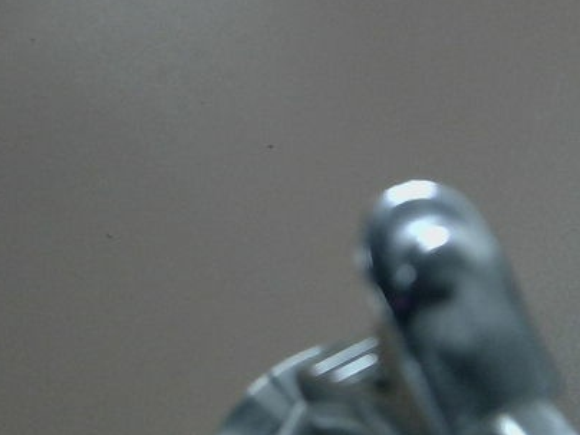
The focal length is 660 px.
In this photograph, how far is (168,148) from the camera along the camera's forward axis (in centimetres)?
35.1

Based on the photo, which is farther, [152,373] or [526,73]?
[526,73]

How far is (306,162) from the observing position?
1.112 ft

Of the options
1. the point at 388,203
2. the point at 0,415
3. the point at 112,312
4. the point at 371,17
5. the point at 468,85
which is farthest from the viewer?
the point at 371,17

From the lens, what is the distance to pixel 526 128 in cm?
34.6

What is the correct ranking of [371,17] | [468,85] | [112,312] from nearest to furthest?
1. [112,312]
2. [468,85]
3. [371,17]

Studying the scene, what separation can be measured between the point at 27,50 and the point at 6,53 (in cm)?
1.4

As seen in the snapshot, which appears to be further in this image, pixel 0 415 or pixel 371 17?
pixel 371 17

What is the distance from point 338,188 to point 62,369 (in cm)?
15.2

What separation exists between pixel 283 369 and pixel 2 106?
23.7cm

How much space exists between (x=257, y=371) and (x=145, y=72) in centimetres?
20.7

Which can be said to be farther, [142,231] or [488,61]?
[488,61]

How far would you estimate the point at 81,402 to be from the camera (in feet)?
0.86

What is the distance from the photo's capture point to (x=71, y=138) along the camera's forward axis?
0.36m

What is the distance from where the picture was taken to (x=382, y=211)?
307mm

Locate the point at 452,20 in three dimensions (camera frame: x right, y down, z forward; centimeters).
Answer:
(9.8, -11.8, 40.7)

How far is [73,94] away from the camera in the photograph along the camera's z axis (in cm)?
38.4

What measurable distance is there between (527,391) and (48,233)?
22.5cm

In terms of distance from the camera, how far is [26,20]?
1.424ft

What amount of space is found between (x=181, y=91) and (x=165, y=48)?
0.142 ft

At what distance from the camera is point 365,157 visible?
13.38 inches

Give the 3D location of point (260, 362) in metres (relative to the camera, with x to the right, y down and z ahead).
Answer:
(-0.012, 0.059, 0.270)

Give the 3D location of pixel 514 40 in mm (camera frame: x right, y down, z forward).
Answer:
(129, -102, 391)
